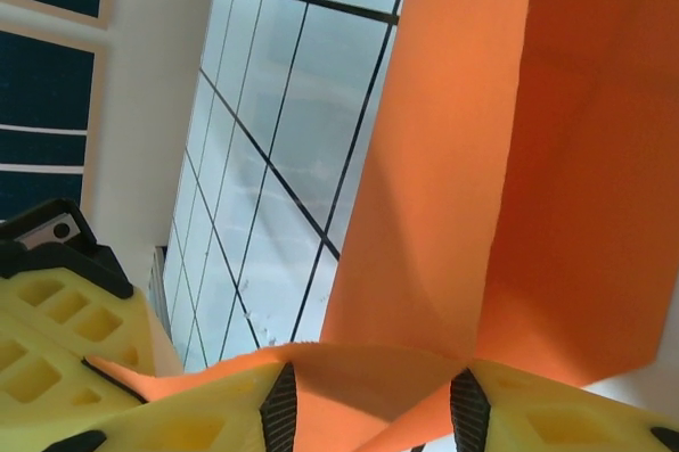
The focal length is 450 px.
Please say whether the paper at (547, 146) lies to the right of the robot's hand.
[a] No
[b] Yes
b
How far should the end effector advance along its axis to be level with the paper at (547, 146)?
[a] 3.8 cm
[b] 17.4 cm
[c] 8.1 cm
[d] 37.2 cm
a
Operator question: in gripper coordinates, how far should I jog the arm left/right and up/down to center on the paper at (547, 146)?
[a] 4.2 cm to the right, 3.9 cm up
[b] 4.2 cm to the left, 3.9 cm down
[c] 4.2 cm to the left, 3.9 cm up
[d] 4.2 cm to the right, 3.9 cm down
a
